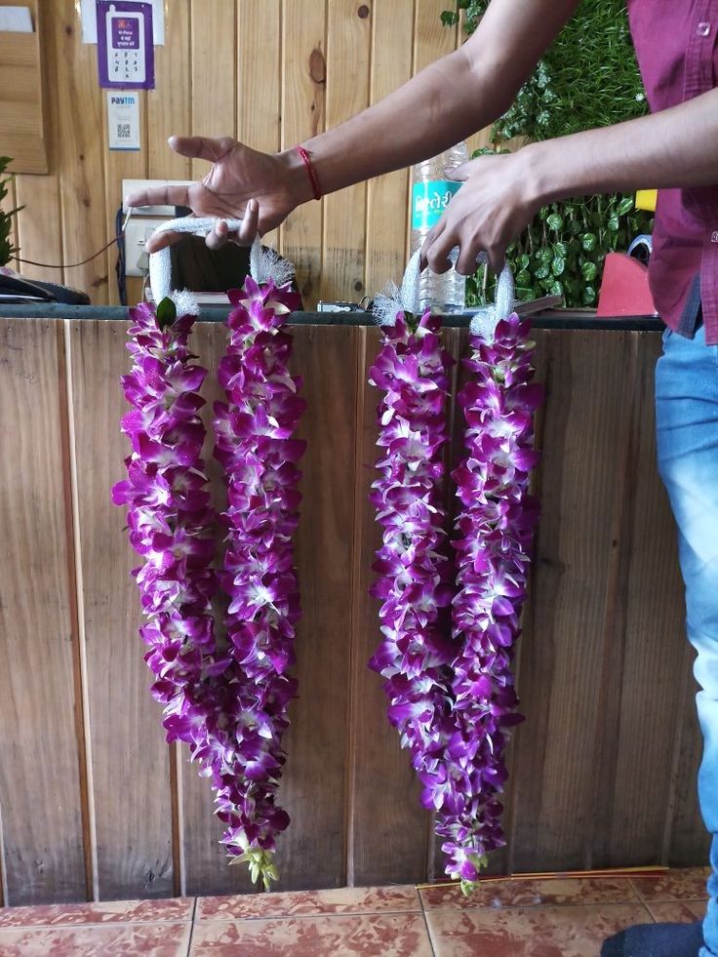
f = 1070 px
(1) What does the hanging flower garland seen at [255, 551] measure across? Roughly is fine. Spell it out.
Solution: Twenty-one centimetres.
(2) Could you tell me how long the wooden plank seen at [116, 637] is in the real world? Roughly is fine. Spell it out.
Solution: Eighty-five centimetres.
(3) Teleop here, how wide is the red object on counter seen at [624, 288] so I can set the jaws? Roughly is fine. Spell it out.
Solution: Eleven centimetres.
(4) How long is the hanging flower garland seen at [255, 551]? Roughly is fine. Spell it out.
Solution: Eighty-six centimetres.
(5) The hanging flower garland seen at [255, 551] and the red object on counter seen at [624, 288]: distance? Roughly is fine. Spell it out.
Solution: Seventy-eight centimetres.
